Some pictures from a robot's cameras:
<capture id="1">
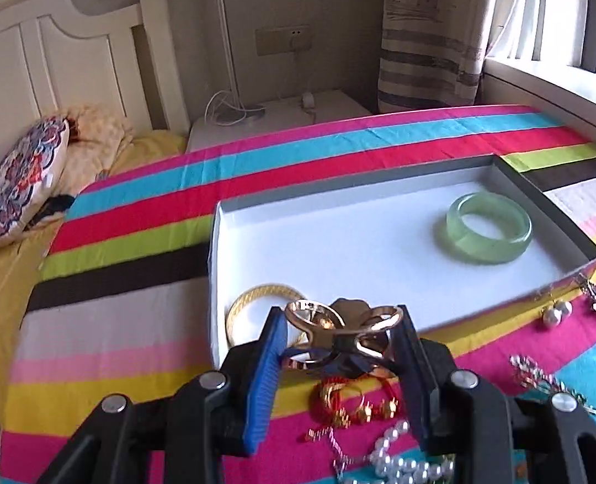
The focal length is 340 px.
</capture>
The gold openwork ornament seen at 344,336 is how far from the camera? Approximately 106 millimeters.
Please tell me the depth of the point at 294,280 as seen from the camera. Depth: 257 millimeters.
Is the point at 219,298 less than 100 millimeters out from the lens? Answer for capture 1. No
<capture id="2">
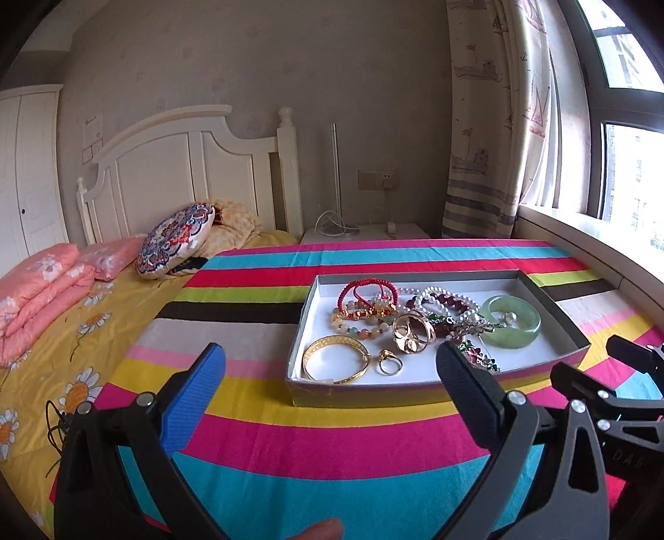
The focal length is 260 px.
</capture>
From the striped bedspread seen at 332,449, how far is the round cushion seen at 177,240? Around 803 millimeters.
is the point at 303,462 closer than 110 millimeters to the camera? No
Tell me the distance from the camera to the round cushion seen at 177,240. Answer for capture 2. The camera is 728 millimeters from the round cushion seen at 177,240.
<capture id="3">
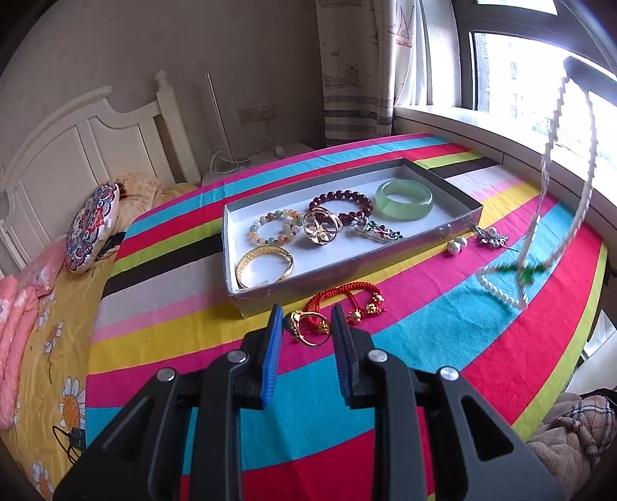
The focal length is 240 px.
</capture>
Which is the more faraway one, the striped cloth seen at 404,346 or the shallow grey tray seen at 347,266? The shallow grey tray is further away.
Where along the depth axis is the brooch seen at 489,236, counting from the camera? Somewhere near 219 millimeters.
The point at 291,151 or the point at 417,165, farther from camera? My answer is the point at 291,151.
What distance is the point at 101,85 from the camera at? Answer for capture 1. It's 872 millimeters away.
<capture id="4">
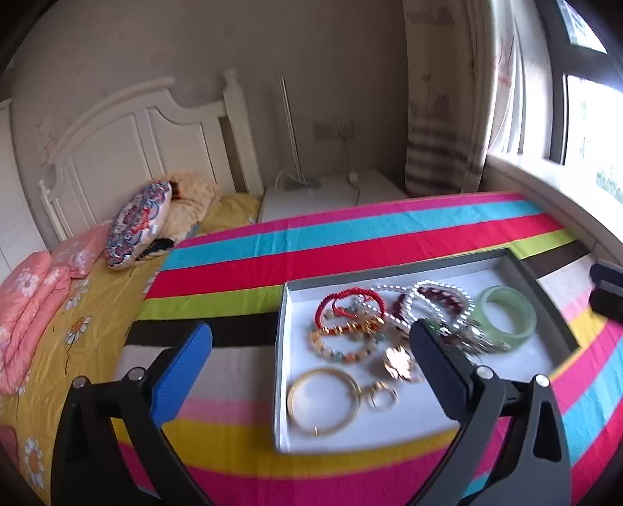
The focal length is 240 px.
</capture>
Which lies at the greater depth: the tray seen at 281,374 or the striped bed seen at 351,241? The striped bed is the farther one.
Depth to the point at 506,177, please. 464 millimeters or so.
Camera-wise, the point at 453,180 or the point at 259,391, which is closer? The point at 259,391 is closer to the camera.
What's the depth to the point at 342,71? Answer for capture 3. Depth: 698 millimeters.
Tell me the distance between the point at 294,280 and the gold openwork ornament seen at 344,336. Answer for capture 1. ~151 millimeters
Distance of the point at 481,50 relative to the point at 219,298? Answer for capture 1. They're about 691 millimeters apart.
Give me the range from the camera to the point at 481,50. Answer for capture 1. That's 551 millimeters.
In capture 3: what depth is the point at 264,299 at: The depth is 196 millimeters.
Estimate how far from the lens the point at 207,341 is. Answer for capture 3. Roughly 190 millimeters from the viewpoint.
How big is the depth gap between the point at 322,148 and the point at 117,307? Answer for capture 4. By about 433 millimeters.
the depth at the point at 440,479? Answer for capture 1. Looks like 131 millimeters.
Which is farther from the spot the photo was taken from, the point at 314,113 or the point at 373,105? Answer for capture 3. The point at 314,113 is more distant.
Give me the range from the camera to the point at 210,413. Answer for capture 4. That's 170 millimeters.
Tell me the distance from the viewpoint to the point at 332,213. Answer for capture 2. It's roughly 1107 millimeters from the lens.
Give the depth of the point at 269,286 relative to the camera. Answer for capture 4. Maybe 298 millimeters.
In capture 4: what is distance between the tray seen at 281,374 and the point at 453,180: I'd say 822 millimeters.
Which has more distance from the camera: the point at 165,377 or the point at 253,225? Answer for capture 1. The farther one is the point at 253,225.
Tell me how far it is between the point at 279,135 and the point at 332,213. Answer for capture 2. I get 418 millimeters.
